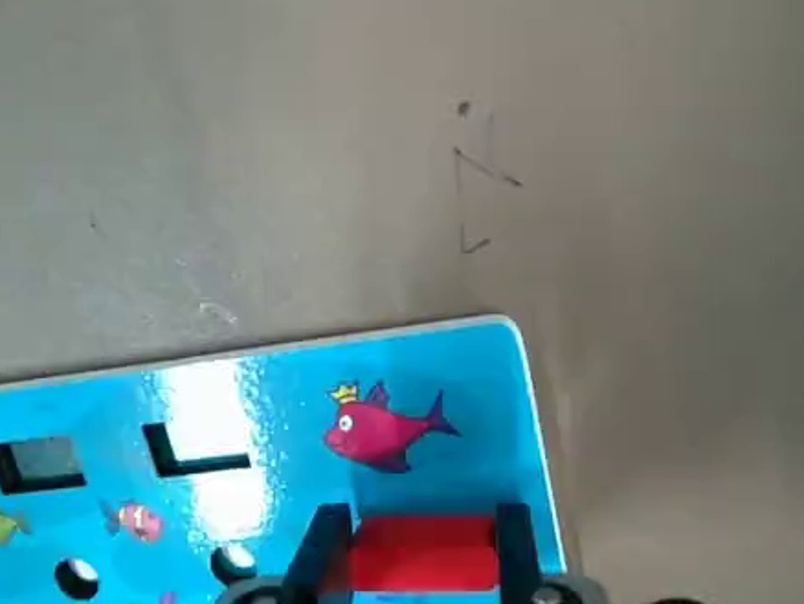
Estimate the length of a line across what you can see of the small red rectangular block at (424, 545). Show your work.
True size ≈ 1.5 cm
Opposite edges: (424, 516), (424, 590)
Size in the image = 590 − 516 = 74 px
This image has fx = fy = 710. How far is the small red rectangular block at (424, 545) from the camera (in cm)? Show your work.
Depth = focal length × true size ÷ size in the image = 710 × 1.5 ÷ 74 = 14.4 cm
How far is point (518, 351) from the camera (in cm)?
15.2
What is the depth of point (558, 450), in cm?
16.0
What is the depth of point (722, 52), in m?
0.136
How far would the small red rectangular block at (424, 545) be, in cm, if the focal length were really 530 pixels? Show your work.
Depth = focal length × true size ÷ size in the image = 530 × 1.5 ÷ 74 = 10.7 cm
